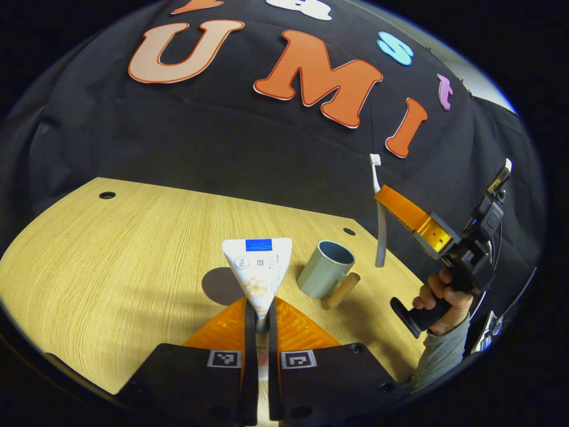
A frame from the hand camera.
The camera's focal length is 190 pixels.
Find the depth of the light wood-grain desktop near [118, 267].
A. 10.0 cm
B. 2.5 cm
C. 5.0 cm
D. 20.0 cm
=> D
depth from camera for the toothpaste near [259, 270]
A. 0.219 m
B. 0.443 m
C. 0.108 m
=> C
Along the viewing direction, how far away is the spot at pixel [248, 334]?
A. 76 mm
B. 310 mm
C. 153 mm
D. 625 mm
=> A
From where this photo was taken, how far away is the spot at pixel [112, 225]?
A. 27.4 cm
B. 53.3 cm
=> A
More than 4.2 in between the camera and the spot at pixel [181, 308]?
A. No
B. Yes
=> B
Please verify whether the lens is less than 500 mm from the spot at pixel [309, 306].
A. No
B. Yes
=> B
